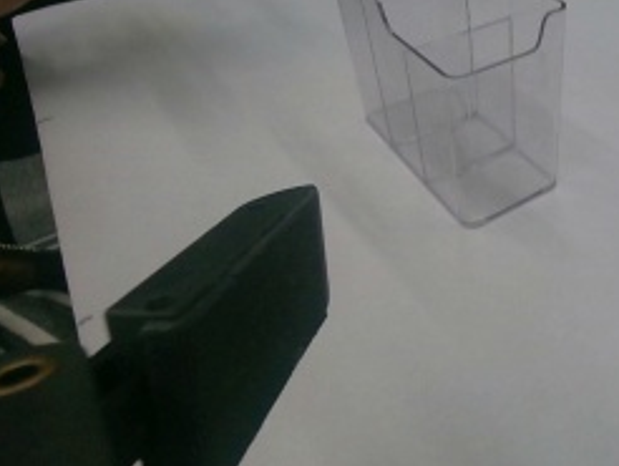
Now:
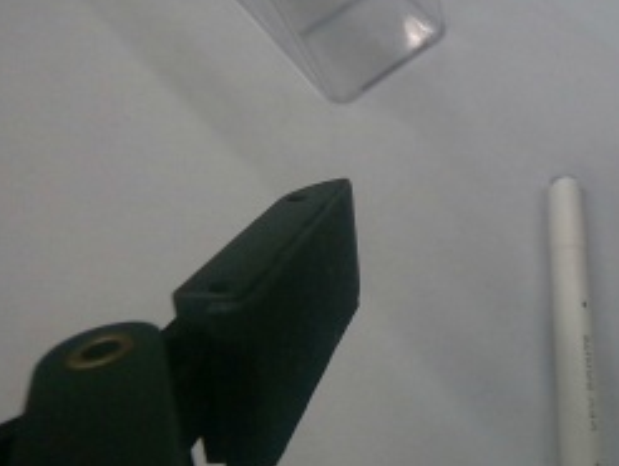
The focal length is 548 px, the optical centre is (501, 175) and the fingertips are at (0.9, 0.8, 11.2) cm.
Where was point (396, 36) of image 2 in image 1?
[517, 184]
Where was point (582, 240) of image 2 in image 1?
out of view
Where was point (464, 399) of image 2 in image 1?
out of view
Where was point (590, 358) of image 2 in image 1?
out of view
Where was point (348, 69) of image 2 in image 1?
[477, 204]
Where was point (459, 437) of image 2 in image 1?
out of view
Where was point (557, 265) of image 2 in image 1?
out of view
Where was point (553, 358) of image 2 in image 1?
out of view
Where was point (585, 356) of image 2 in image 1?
out of view
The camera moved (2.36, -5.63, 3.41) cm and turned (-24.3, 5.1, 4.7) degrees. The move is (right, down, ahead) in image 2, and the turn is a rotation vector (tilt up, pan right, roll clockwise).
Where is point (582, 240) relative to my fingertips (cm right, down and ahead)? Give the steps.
In image 1: out of view, so can't triangulate
Depth by eye ~ 18.8 cm
Right of the camera = (x - centre x) * depth / focal length = (582 - 501) * 18.8 / 548 = 2.8 cm
Down from the camera = (y - centre y) * depth / focal length = (240 - 175) * 18.8 / 548 = 2.2 cm
Offset = (right, down, depth) - fingertips = (2.8, 2.2, 18.8) - (0.9, 0.8, 11.2) = (1.9, 1.4, 7.6) cm
Between the fingers? no
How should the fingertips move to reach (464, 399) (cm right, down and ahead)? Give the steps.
In image 1: out of view, so can't triangulate
Depth by eye ~ 17.6 cm
Right of the camera = (x - centre x) * depth / focal length = (464 - 501) * 17.6 / 548 = -1.2 cm
Down from the camera = (y - centre y) * depth / focal length = (399 - 175) * 17.6 / 548 = 7.2 cm
Offset = (right, down, depth) - fingertips = (-1.2, 7.2, 17.6) - (0.9, 0.8, 11.2) = (-2.1, 6.4, 6.4) cm
Between the fingers? no
